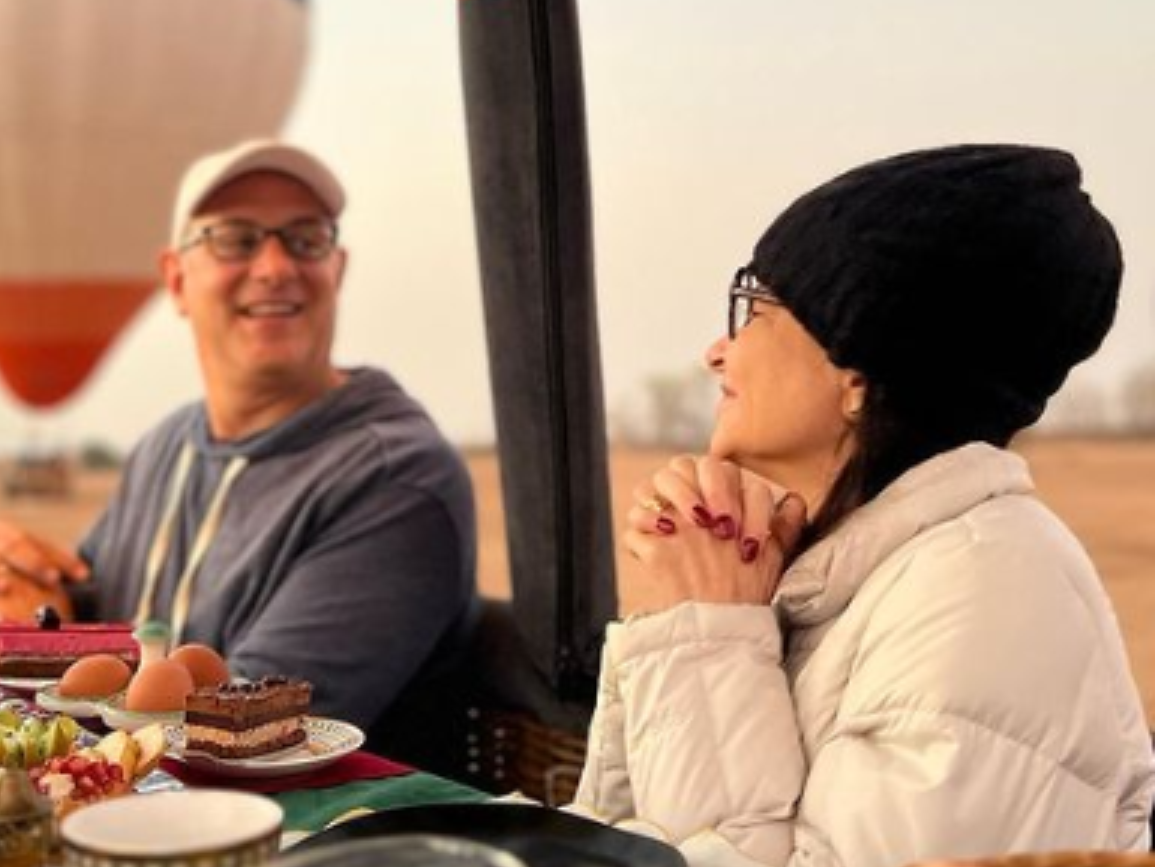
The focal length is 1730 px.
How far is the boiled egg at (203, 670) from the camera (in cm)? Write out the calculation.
Edge pixels: (169, 661), (224, 661)
True size ≈ 4.8 cm
Size in pixels = 224 - 169 = 55 px
Depth = focal length · true size / size in pixels = 1730 · 4.8 / 55 = 151.0 cm
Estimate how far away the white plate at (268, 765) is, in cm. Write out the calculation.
Edge pixels: (165, 754), (364, 743)
True size ≈ 14.8 cm
Size in pixels = √((364 - 165)² + (754 - 743)²) = 199 px
Depth = focal length · true size / size in pixels = 1730 · 14.8 / 199 = 128.7 cm
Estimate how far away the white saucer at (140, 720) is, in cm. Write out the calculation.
Edge pixels: (99, 714), (181, 722)
True size ≈ 6.7 cm
Size in pixels = √((181 - 99)² + (722 - 714)²) = 82 px
Depth = focal length · true size / size in pixels = 1730 · 6.7 / 82 = 141.4 cm
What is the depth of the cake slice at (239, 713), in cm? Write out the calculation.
Edge pixels: (182, 725), (309, 713)
True size ≈ 9.6 cm
Size in pixels = √((309 - 182)² + (725 - 713)²) = 128 px
Depth = focal length · true size / size in pixels = 1730 · 9.6 / 128 = 129.8 cm
